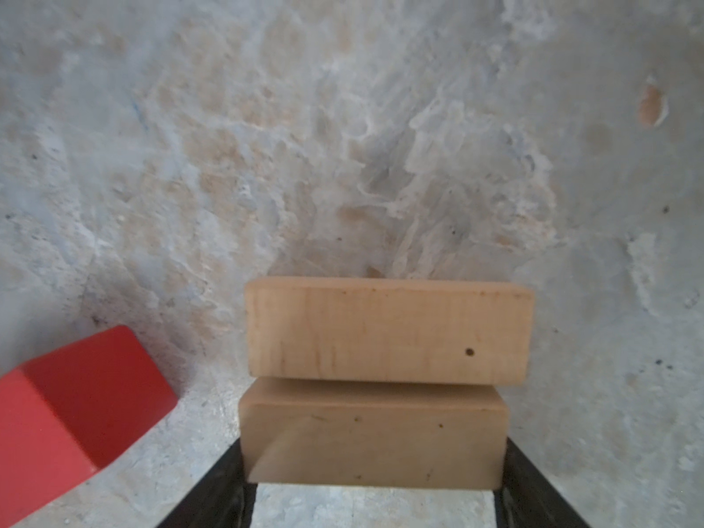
the plain tan wooden bar at (328,328) lateral position vs fingertips = 1 centimetre left
shift to point the gripper at the red arch block = 7 centimetres left, 3 centimetres up
vertical fingertip jog to the plain tan wooden bar at (328,328) in wrist frame = 4 centimetres up
